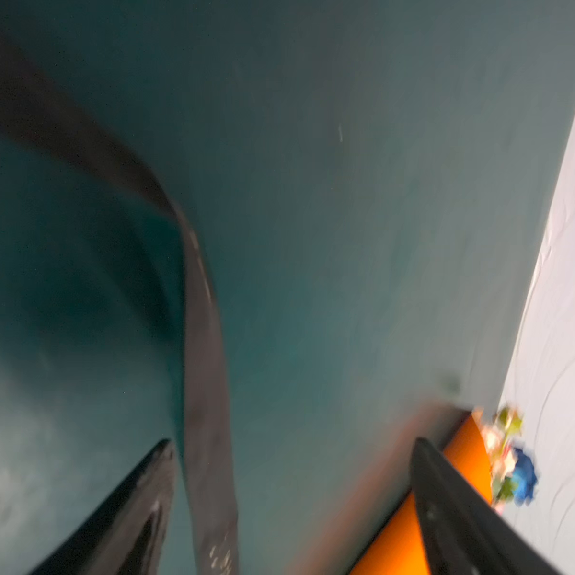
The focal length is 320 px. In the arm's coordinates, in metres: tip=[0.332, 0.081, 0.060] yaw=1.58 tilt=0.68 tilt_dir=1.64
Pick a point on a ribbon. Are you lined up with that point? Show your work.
Ribbon: at (205, 348)
Spot straight below the gripper: (209, 372)
Error right in the image ≈ 0.000 m
Error up in the image ≈ 0.011 m
Image right, in the arm's axes = (cos(yaw), sin(yaw)) = (cos(1.58), sin(1.58)) = (-0.009, 1.000)
Image up, in the arm's axes = (-sin(yaw), cos(yaw)) = (-1.000, -0.009)
Move = error right × image right + error up × image up = 0.000 × (-0.009, 1.000) + 0.011 × (-1.000, -0.009) = (-0.011, 0.000) m
New position = tip + move = (0.332, 0.081) + (-0.011, 0.000) = (0.321, 0.081) m
Length of the move = √((-0.011)² + 0.000²) = 0.011 m
Lined up (within 0.02 m)? 0.011 < 0.02, so yes
